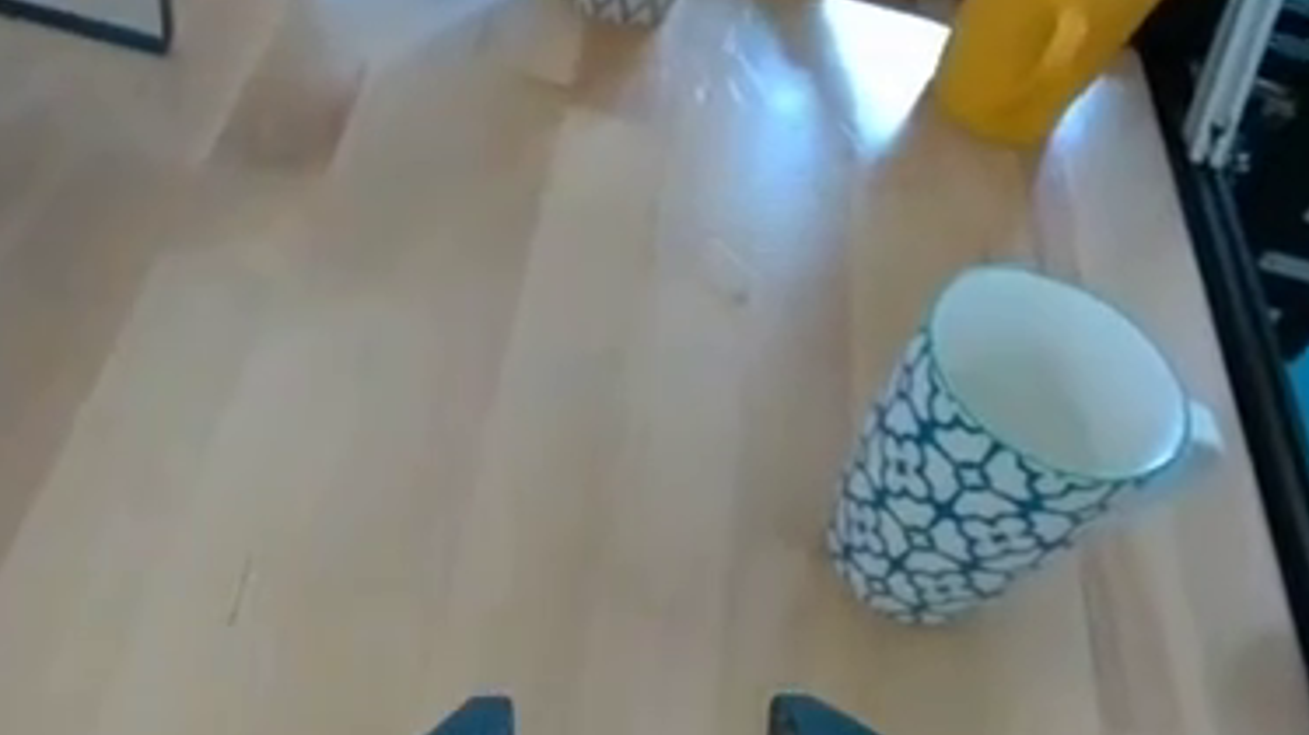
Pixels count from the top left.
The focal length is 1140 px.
> If you cut the picture in two and binned the half without the blue-patterned cream mug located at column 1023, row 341, which half, right or left, did you bin?
left
> After a vertical flip of this frame, where would the blue-patterned cream mug appear: left or right?
right
